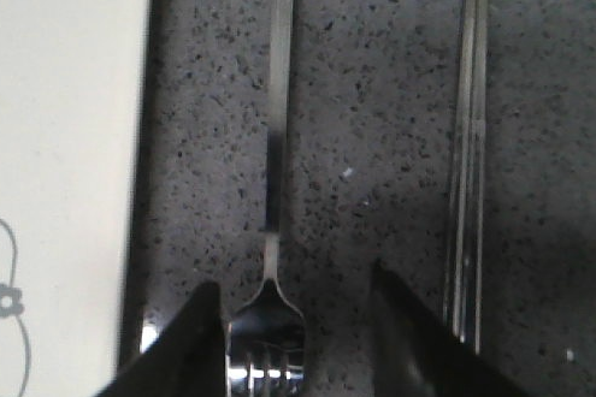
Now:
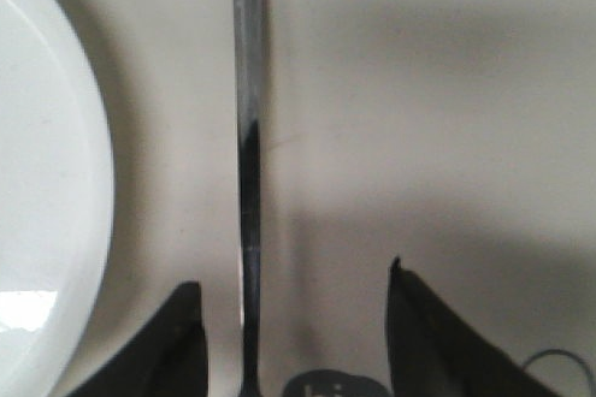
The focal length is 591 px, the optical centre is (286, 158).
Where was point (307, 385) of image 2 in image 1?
out of view
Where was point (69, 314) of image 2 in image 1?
out of view
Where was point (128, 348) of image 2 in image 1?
on the gripper
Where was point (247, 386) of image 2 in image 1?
moved
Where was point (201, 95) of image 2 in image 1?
out of view
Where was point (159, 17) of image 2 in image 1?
out of view
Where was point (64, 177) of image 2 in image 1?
out of view
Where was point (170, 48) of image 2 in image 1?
out of view
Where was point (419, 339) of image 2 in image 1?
on the gripper
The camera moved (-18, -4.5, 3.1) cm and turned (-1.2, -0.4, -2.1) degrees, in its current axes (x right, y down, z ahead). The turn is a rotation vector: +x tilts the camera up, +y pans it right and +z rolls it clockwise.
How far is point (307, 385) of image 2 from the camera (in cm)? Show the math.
Same point in image 1: out of view, so can't triangulate
Depth by eye ~ 17.1 cm
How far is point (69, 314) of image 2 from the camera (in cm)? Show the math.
Same point in image 1: out of view, so can't triangulate
Depth by eye ~ 16.8 cm
